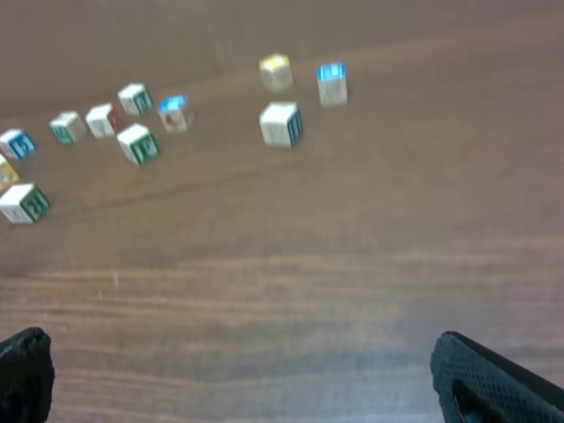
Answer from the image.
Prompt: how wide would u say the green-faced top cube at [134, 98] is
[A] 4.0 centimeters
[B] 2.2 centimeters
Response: A

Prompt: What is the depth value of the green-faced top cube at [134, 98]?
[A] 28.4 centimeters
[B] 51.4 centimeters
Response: B

